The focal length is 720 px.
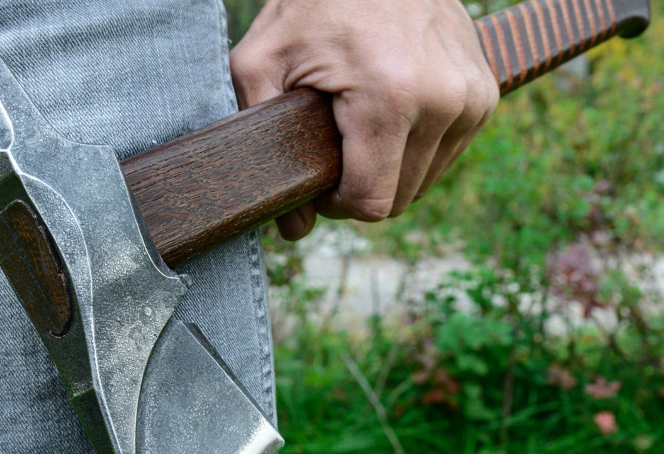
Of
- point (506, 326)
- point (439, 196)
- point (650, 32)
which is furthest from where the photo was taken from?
point (650, 32)

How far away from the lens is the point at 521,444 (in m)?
2.53

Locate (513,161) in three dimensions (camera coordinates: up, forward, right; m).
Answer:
(0.24, 2.64, 0.67)

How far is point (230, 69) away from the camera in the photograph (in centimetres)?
99

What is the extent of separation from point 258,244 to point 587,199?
1903mm

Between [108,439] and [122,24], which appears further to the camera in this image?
[122,24]

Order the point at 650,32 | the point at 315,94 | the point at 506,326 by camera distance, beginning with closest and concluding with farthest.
the point at 315,94
the point at 506,326
the point at 650,32

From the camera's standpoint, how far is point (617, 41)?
6993mm

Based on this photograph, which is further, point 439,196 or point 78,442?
point 439,196

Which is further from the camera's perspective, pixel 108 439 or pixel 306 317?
pixel 306 317

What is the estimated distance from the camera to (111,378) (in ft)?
2.15

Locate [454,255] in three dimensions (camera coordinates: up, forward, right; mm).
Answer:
(-219, 5471, 932)

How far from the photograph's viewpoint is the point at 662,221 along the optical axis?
2574mm

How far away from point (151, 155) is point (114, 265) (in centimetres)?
16

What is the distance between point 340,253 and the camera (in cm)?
309

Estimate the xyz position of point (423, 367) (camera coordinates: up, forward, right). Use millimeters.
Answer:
(-524, 2663, 340)

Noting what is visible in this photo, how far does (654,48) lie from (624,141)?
17.2ft

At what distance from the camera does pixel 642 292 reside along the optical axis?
8.63 feet

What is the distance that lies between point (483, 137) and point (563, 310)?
717 mm

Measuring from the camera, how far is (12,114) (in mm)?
678

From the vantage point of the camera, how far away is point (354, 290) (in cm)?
356

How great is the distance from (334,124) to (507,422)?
183 centimetres

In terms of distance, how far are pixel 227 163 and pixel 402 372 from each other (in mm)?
2058
